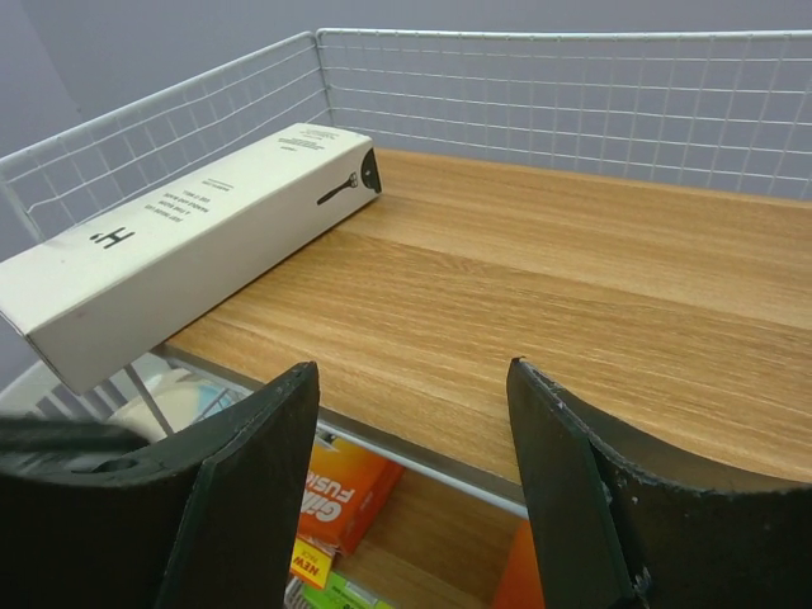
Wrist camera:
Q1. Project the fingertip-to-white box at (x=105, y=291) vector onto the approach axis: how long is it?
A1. Estimated 3.1 centimetres.

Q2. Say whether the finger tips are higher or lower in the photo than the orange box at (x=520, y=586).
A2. In the photo, the finger tips appear higher than the orange box at (x=520, y=586).

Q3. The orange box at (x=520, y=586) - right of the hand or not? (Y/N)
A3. Y

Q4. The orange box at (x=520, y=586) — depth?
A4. It's 24.4 centimetres away.

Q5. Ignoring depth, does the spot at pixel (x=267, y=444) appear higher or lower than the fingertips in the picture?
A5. In the picture, the spot at pixel (x=267, y=444) appears lower than the fingertips.

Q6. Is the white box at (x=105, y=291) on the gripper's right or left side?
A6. Left!

